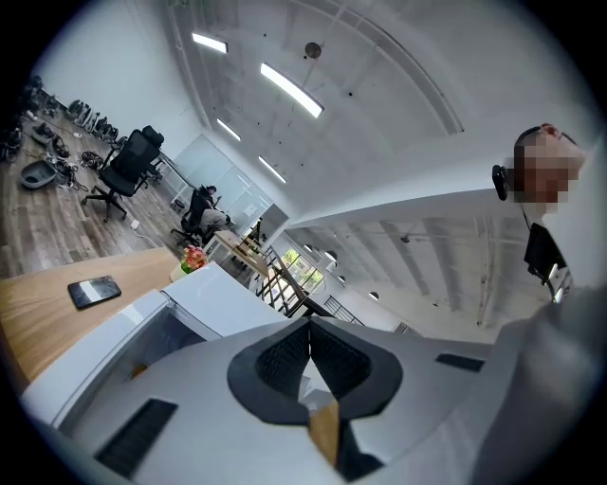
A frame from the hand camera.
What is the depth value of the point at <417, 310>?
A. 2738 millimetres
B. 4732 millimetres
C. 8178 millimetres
B. 4732 millimetres
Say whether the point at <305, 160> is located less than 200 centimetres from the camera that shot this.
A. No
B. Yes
A. No
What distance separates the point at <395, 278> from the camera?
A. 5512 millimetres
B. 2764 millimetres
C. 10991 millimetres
A. 5512 millimetres
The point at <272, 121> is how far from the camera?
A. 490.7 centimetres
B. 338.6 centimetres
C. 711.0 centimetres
B. 338.6 centimetres
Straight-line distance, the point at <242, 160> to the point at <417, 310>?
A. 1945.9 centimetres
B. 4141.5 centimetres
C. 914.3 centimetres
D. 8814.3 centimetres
C. 914.3 centimetres
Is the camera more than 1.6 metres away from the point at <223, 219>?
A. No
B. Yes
B. Yes
